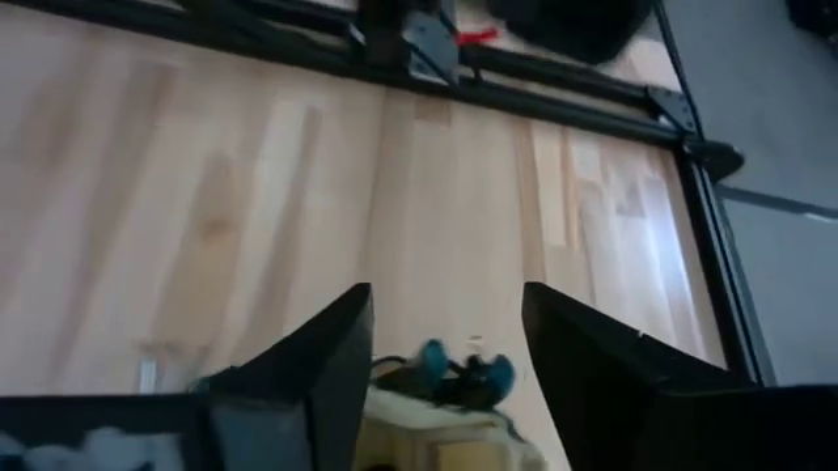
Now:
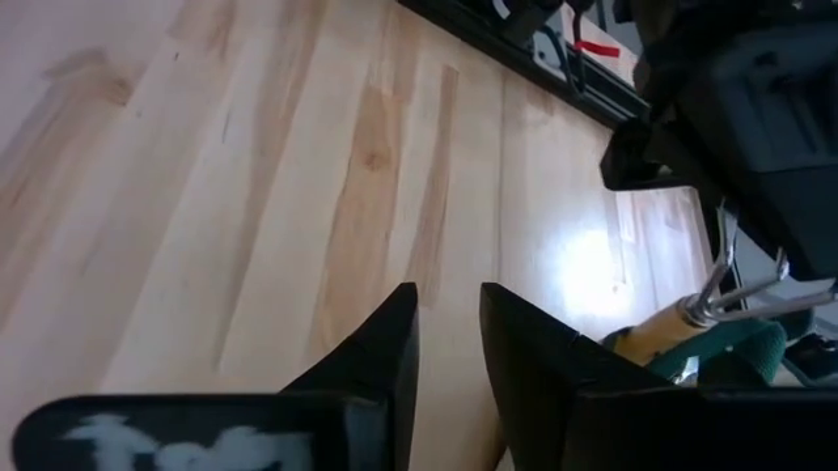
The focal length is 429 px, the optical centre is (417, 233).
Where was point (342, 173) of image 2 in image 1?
[177, 249]
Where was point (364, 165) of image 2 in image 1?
[202, 238]
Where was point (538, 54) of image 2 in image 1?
[414, 65]
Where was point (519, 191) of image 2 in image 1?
[395, 221]
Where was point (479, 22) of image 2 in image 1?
[341, 55]
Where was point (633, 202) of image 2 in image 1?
[565, 196]
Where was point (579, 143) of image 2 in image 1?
[488, 145]
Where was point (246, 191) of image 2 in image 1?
[74, 288]
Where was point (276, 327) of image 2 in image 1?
hidden
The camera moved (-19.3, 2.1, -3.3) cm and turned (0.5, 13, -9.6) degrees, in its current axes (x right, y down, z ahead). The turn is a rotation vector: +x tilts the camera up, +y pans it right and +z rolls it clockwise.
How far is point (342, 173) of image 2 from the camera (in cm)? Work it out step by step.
In image 1: (177, 249)
Lens distortion: small
With the camera's turn undone = (177, 249) rotated by (-0.5, -13, 9.6) degrees = (29, 199)
Disparity in x = 29 - 342 = -313 px
Pixels from centre = 29 - 417 = -388 px
Depth = (focal length * move right - pixels from centre * move ahead) / disparity = (429 * (-19.3) - (-388) * (-3.3)) / (-313) = (-8279.7 - 1280.4) / (-313) = -9560.1 / (-313) = 30.5 cm
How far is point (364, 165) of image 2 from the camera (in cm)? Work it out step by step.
In image 1: (202, 238)
Lens distortion: small
With the camera's turn undone = (202, 238) rotated by (-0.5, -13, 9.6) degrees = (65, 192)
Disparity in x = 65 - 364 = -299 px
Pixels from centre = 65 - 417 = -352 px
Depth = (focal length * move right - pixels from centre * move ahead) / disparity = (429 * (-19.3) - (-352) * (-3.3)) / (-299) = (-8279.7 - 1161.6) / (-299) = -9441.3 / (-299) = 31.6 cm
